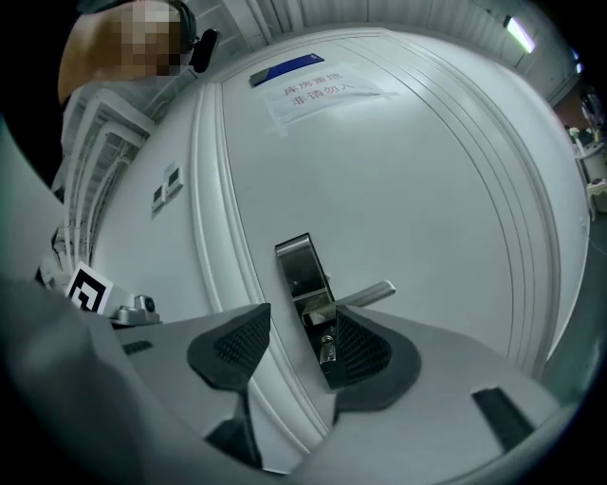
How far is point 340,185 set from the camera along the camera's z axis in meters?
0.26

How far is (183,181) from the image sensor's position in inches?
13.96

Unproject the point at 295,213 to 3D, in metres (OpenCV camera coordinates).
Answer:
(-0.017, -0.049, 0.271)

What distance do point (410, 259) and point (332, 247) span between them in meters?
0.14

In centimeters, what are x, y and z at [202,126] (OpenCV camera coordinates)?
(-34.4, -38.2, 34.7)

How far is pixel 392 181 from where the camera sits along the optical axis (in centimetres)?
23.8

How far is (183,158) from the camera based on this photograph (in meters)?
0.37

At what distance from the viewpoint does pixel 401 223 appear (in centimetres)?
22.8

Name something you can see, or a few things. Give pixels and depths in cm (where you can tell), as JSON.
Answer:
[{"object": "lock plate", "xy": [301, 269], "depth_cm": 24.8}, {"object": "lever", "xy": [366, 293], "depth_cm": 17.6}, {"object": "paper notice", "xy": [318, 90]}, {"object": "small silver key", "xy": [326, 350]}]

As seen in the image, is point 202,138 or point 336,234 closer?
point 336,234

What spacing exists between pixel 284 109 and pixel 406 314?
1.811 feet

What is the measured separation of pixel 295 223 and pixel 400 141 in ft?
0.95

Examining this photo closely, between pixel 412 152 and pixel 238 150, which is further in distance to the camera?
pixel 238 150

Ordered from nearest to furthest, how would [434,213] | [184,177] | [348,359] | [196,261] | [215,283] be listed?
[348,359] → [434,213] → [215,283] → [196,261] → [184,177]

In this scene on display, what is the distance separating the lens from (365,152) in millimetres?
253

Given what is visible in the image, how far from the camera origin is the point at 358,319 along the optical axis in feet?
0.27

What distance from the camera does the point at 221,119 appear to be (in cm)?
35.7

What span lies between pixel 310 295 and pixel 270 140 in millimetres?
353
